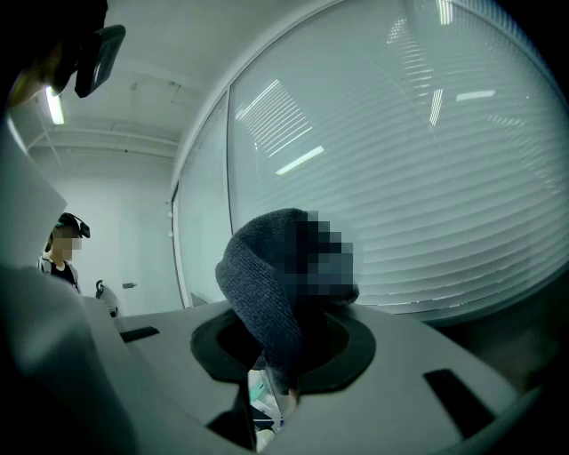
Input: Depth reading at pixel (224, 218), in centimeters?
Output: 55.4 centimeters
Input: what is distance of pixel (234, 163) to the camera
(in centimeters)
Output: 52.9 centimeters
Input: Please estimate how far pixel (234, 163) lies from pixel (291, 192). (in centimeters)
Output: 34.9 centimeters
Input: the depth at pixel (180, 218), in centimeters?
Output: 122.7 centimeters
Input: Pick the farther one: pixel (372, 154) or pixel (291, 192).
Output: pixel (291, 192)
Input: I want to know how far pixel (323, 123) is from the camera. (in centimeters)
Output: 28.0 centimeters
Input: What's the as-the-crow-flies distance from pixel (372, 154) to pixel (323, 123), in centimeters?
Output: 15.0 centimeters
